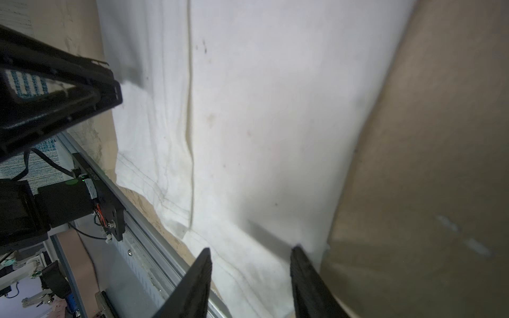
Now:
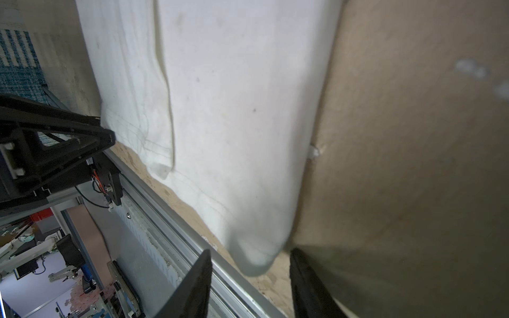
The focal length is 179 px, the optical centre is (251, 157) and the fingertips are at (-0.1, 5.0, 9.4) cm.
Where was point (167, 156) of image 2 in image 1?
[186, 218]
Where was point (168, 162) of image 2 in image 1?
[186, 223]
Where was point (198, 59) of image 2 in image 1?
[225, 150]
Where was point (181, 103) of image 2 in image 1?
[204, 177]
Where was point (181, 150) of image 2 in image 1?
[200, 214]
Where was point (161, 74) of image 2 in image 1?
[188, 151]
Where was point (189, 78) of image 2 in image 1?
[216, 161]
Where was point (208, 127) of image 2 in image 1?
[230, 204]
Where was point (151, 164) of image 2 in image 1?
[168, 220]
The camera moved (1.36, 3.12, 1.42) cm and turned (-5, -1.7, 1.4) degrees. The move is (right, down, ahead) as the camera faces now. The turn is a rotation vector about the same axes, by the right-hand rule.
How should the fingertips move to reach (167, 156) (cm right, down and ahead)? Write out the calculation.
Same point in image 1: (186, 218)
Lens distortion: small, but non-square pixels can throw off triangulation
Depth ≈ 12.2 cm
Right of the camera = (x - centre x) · depth / focal length = (167 - 251) · 12.2 / 179 = -5.7 cm
Down from the camera = (y - centre y) · depth / focal length = (156 - 157) · 12.2 / 179 = -0.1 cm
From the fingertips = (right, down, depth) - fingertips = (-5.7, -0.1, 12.2) - (-0.1, 5.0, 9.4) = (-5.6, -5.1, 2.8) cm
Between the fingers? no
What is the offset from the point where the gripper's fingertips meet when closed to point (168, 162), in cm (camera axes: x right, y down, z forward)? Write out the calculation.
Same point in image 1: (186, 223)
Lens distortion: small, but non-square pixels can throw off triangulation
Depth ≈ 12.3 cm
Right of the camera = (x - centre x) · depth / focal length = (168 - 251) · 12.3 / 179 = -5.7 cm
Down from the camera = (y - centre y) · depth / focal length = (162 - 157) · 12.3 / 179 = 0.3 cm
From the fingertips = (right, down, depth) - fingertips = (-5.7, 0.3, 12.3) - (-0.1, 5.0, 9.4) = (-5.6, -4.7, 2.9) cm
Between the fingers? no
